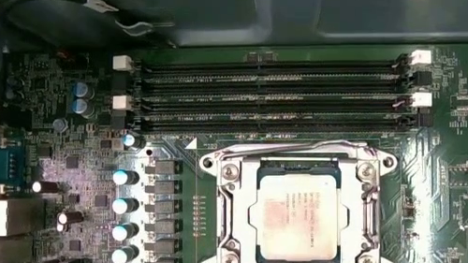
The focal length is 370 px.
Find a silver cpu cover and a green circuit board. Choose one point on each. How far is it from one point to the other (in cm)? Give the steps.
Silver cpu cover: at (299, 222), depth ≈ 18.6 cm
Green circuit board: at (467, 187), depth ≈ 19.1 cm
Offset across the image ≈ 9.0 cm
Depth offset = 19.1 - 18.6 = 0.5 cm
Straight-line distance = sqrt(offset across the image^2 + depth offset^2) = sqrt(9.0^2 + 0.5^2) = 9.0 cm
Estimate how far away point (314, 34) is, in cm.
18.8
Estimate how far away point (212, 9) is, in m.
0.168
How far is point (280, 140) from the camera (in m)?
0.196
